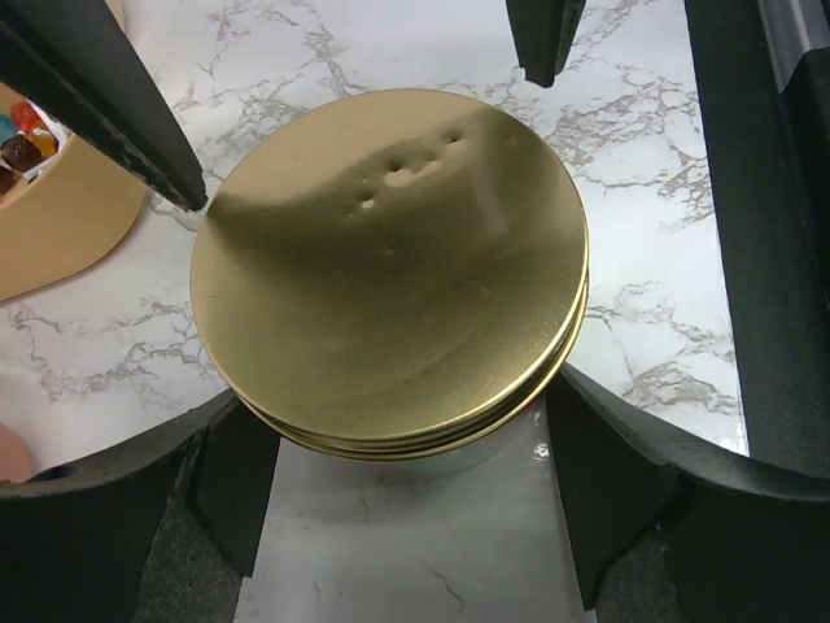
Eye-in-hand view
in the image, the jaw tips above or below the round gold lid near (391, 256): below
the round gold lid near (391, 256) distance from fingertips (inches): 2
